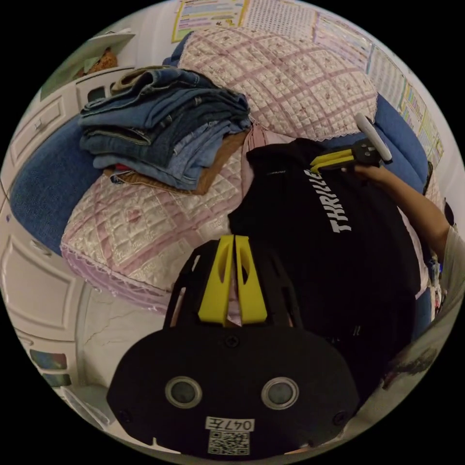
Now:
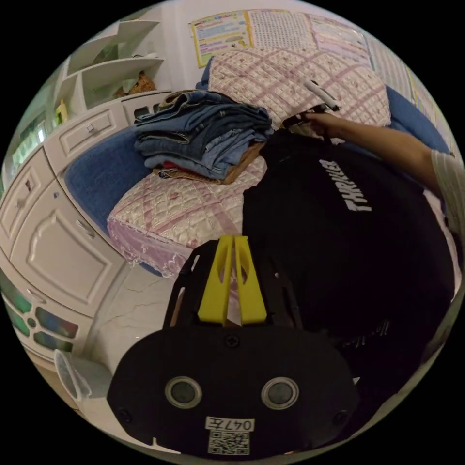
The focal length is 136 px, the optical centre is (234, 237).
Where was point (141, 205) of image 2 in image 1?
[95, 230]
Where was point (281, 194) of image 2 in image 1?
[268, 218]
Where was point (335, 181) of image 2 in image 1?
[320, 195]
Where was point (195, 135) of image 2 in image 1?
[159, 133]
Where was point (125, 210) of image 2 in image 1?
[77, 236]
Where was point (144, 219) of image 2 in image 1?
[103, 251]
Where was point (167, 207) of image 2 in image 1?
[129, 234]
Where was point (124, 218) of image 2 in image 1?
[78, 247]
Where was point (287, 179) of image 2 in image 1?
[273, 193]
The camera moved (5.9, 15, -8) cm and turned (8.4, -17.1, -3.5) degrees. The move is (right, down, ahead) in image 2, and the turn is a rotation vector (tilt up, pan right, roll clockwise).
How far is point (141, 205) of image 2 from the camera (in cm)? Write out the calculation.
Same point in image 1: (95, 230)
Lens distortion: too large to triangulate
Depth by eye ≈ 53.1 cm
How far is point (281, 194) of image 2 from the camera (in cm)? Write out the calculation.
Same point in image 1: (268, 218)
Lens distortion: small
With the camera's turn undone = (268, 218) rotated by (-8.4, 17.1, 3.5) degrees = (316, 241)
Disparity in y = 241 - 194 = 47 px
Pixels from centre = 241 - 237 = 4 px
Depth = (focal length × move down - pixels from centre × move ahead) / disparity = (136 × 15 - 4 × (-8)) / 47 = (2040 - (-32)) / 47 = 2072 / 47 = 44.1 cm
